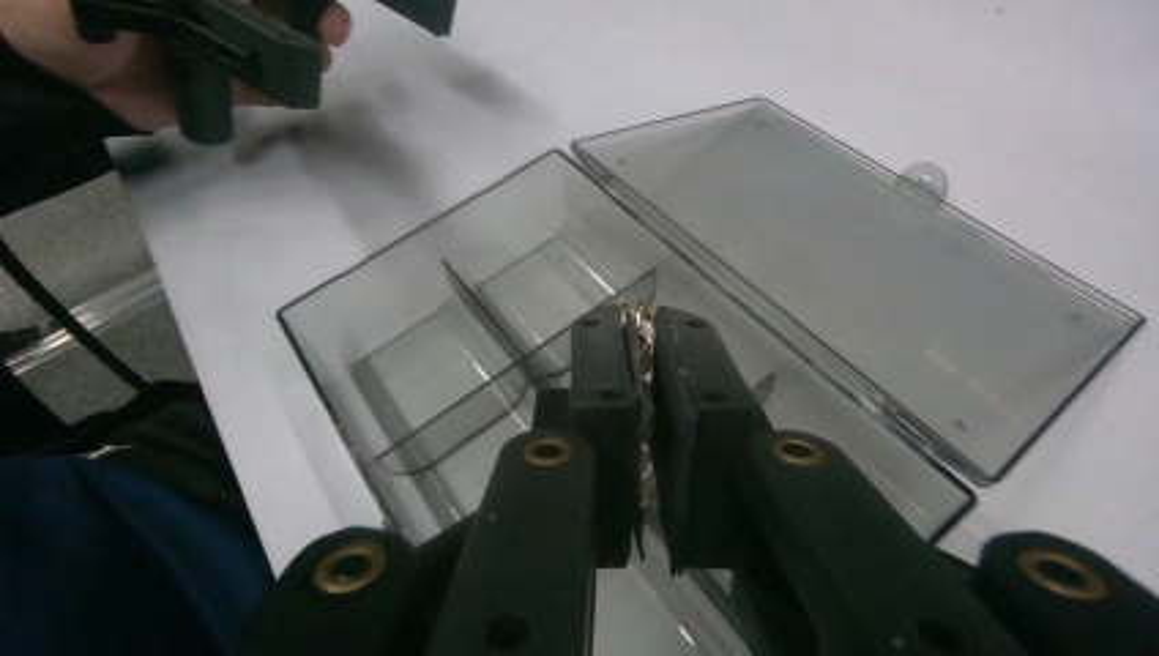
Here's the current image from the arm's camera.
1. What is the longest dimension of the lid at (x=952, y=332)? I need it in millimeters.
212
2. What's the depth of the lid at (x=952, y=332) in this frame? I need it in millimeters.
220
